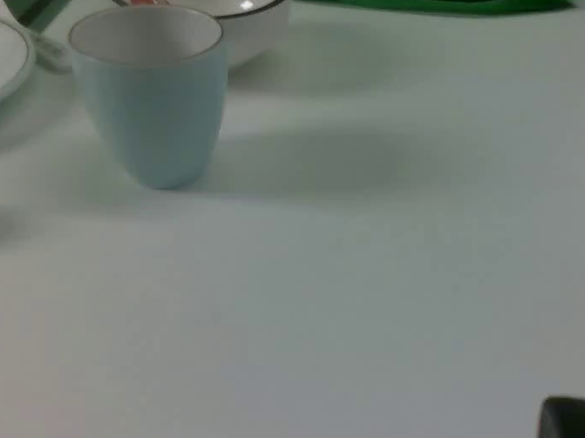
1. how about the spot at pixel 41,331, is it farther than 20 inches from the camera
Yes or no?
No
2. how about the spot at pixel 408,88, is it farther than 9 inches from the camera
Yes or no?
Yes
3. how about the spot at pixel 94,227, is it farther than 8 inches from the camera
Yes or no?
Yes
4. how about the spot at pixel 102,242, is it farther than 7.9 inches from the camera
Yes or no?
Yes
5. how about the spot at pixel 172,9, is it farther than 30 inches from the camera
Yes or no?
No
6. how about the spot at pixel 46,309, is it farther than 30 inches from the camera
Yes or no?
No
